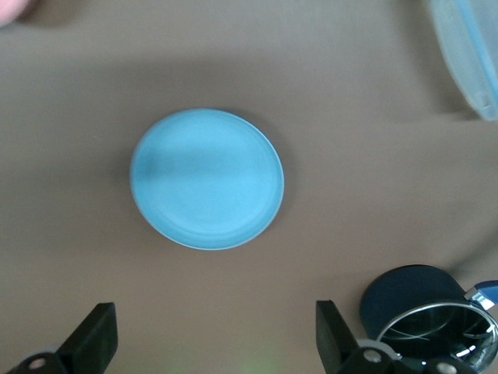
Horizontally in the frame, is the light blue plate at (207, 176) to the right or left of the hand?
left

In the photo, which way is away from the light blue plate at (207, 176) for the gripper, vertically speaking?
down

